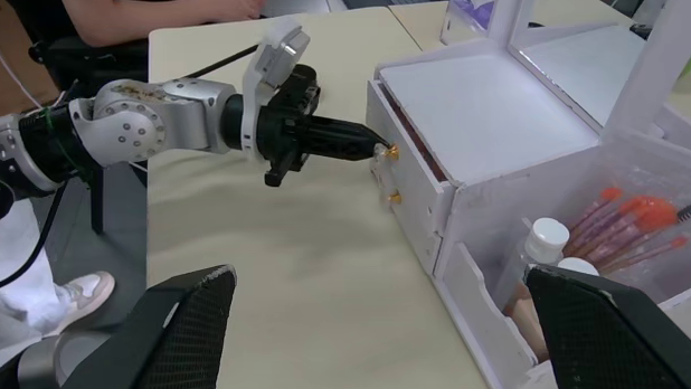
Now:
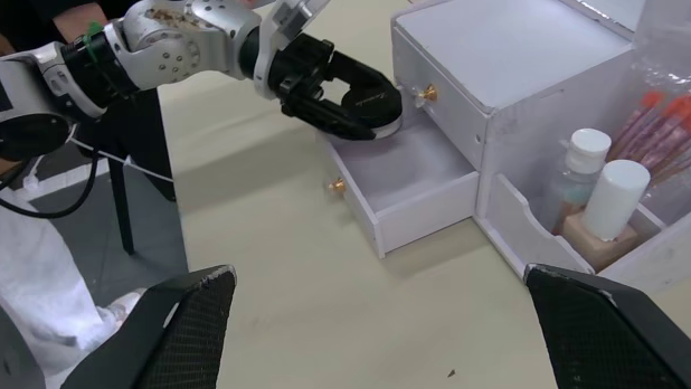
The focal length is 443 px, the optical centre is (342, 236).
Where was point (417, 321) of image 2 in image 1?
[361, 375]
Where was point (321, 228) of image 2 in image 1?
[282, 264]
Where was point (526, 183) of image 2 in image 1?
[486, 252]
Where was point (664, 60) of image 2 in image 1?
[626, 161]
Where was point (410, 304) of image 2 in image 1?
[358, 356]
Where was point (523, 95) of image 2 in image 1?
[491, 176]
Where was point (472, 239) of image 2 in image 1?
[428, 297]
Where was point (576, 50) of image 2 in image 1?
[548, 136]
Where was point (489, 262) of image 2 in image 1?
[440, 322]
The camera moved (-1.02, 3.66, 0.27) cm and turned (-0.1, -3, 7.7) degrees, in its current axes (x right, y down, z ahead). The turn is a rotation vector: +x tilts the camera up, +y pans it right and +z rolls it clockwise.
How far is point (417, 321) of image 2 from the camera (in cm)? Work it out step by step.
In image 1: (361, 375)
Lens distortion: small
Without the rotation = (361, 375) rotated by (0.1, 3, -7.7) degrees = (403, 369)
Disparity in y = 369 - 321 = 48 px
Pixels from centre = 369 - 236 = 133 px
Depth = (focal length * move down - pixels from centre * move ahead) / disparity = (443 * 3.66 - 133 * 0.27) / 48 = (1621.38 - 35.91) / 48 = 1585.47 / 48 = 33.0 cm
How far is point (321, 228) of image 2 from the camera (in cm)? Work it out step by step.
In image 1: (282, 264)
Lens distortion: small
Without the rotation = (282, 264) rotated by (0.1, 3, -7.7) degrees = (310, 269)
Disparity in y = 269 - 228 = 41 px
Pixels from centre = 269 - 236 = 33 px
Depth = (focal length * move down - pixels from centre * move ahead) / disparity = (443 * 3.66 - 33 * 0.27) / 41 = (1621.38 - 8.91) / 41 = 1612.47 / 41 = 39.3 cm
